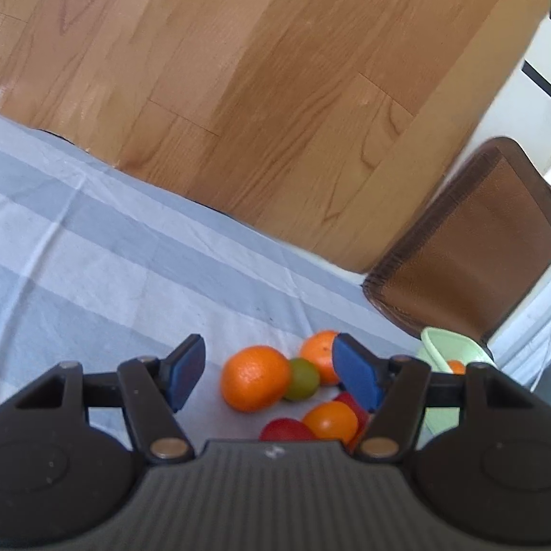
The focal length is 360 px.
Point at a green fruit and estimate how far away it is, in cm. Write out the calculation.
Location: (306, 377)
Opposite edges: (300, 400), (306, 359)
Span in pixels = sqrt((306 - 300)^2 + (400 - 359)^2) = 41 px
Actual span: about 2.5 cm
Depth = focal length * actual span / span in pixels = 360 * 2.5 / 41 = 22.0 cm
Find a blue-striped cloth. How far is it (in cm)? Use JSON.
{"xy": [25, 256], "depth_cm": 16.6}
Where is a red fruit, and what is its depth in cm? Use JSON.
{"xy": [282, 429], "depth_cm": 15.7}
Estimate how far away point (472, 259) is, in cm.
49.5
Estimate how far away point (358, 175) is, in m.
0.41
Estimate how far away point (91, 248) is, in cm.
21.0
